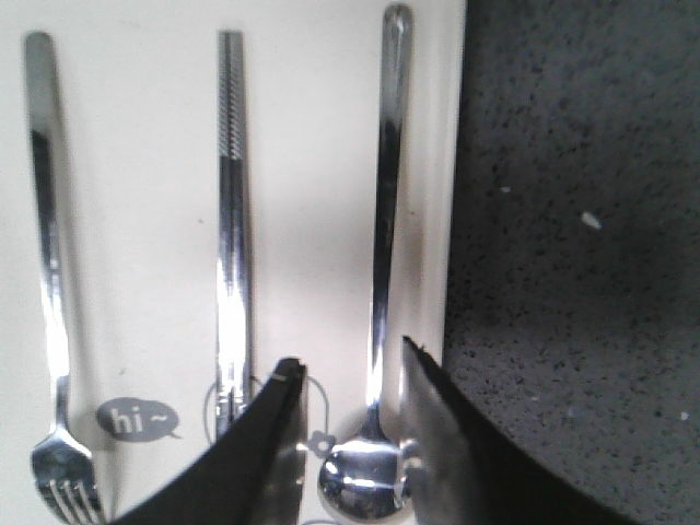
> If you extend the line from the fork at (x=61, y=462) through the spoon at (x=361, y=487) beyond the spoon at (x=361, y=487), does it keep heading right or left horizontally?
right
> When packing items in order from the camera's right side to its left side, would the gripper be packed after the fork at (x=61, y=462)?
no
